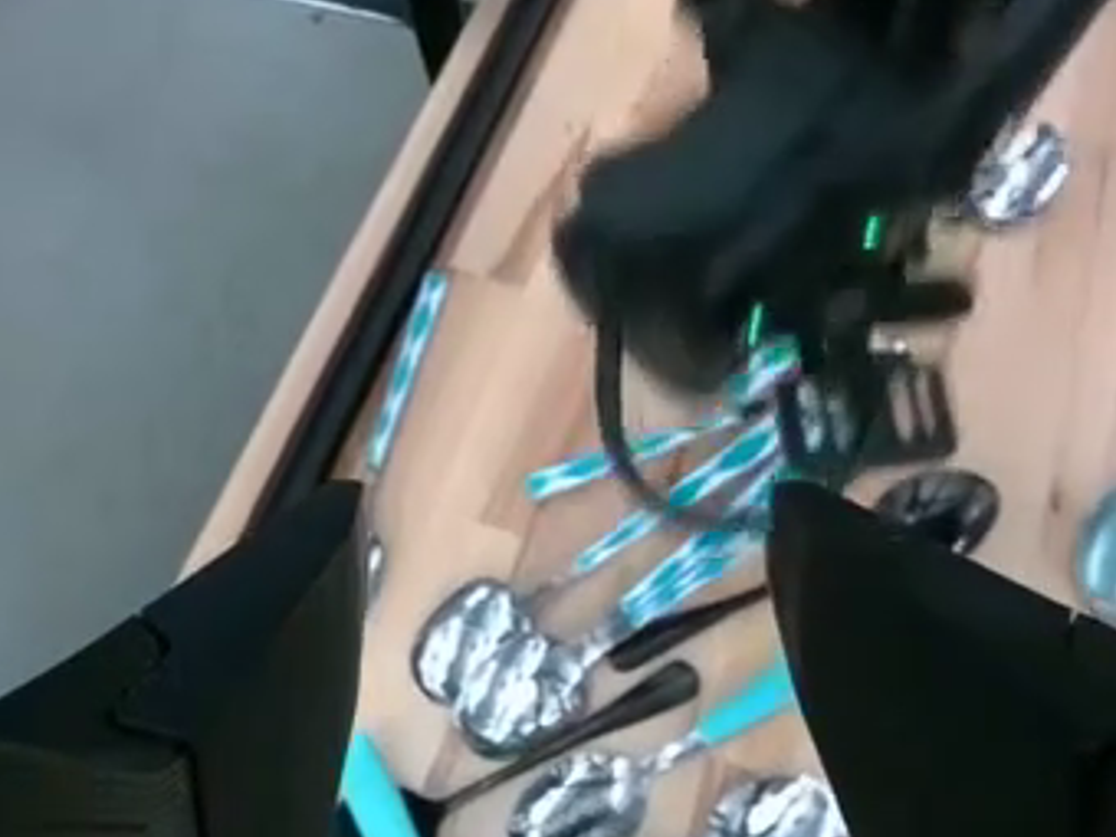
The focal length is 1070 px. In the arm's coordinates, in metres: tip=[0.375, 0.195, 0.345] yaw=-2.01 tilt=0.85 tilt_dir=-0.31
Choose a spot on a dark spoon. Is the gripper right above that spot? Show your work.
Dark spoon: at (615, 717)
Spot straight below the gripper: (633, 811)
Offset right in the picture ≈ -0.005 m
Offset up in the picture ≈ 0.035 m
Picture right, in the arm's axes = (cos(yaw), sin(yaw)) = (cos(-2.01), sin(-2.01)) = (-0.425, -0.905)
Picture up, in the arm's axes = (-sin(yaw), cos(yaw)) = (0.905, -0.425)
Move = offset right * picture right + offset up * picture up = -0.005 * (-0.425, -0.905) + 0.035 * (0.905, -0.425) = (0.034, -0.010) m
Target = tip + move = (0.375, 0.195) + (0.034, -0.010) = (0.409, 0.185) m
Length of the move = sqrt(0.034^2 + (-0.010)^2) = 0.035 m
Lined up (within 0.02 m)? 0.035 >= 0.02, so no
